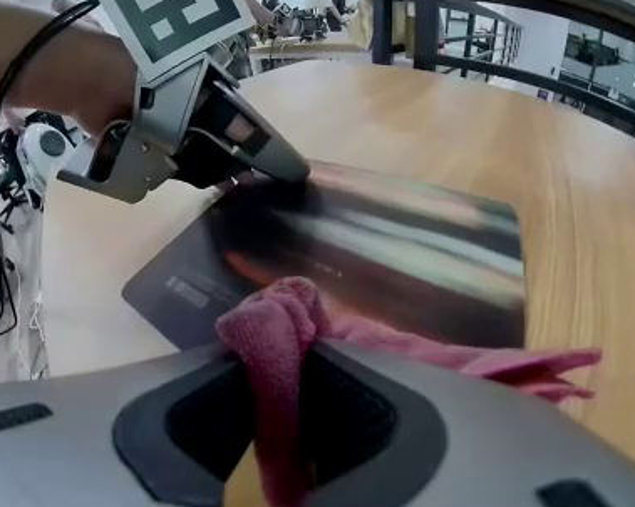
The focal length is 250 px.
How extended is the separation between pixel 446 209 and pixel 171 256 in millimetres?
206

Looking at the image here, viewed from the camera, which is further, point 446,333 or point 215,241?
point 215,241

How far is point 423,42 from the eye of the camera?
543mm

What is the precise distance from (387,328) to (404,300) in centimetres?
2.1

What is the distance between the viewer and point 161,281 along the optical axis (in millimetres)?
153

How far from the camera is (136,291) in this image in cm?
14.8

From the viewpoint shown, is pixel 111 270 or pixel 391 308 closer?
pixel 391 308

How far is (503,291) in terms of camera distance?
0.133m

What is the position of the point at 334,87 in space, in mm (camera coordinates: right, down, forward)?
(39, -312, 418)

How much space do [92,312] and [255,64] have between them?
1.763 metres

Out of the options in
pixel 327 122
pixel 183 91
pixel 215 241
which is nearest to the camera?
pixel 183 91

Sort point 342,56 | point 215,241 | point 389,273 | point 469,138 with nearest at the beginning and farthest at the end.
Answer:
point 389,273 < point 215,241 < point 469,138 < point 342,56

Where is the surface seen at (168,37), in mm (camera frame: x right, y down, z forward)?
(-68, -99, 79)

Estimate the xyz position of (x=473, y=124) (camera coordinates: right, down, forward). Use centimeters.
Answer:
(21.2, -16.3, 28.5)

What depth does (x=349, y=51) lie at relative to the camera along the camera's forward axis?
0.932 meters

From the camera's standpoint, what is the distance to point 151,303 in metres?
0.142

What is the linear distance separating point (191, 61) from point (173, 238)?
13.3 centimetres

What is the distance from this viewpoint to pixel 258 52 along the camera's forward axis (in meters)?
1.237

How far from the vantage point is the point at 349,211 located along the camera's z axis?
0.605 ft

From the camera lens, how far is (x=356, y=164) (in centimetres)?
23.0

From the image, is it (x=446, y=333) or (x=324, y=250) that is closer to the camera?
(x=446, y=333)

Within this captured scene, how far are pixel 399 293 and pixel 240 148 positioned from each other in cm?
13.2

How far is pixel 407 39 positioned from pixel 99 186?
93.7 cm
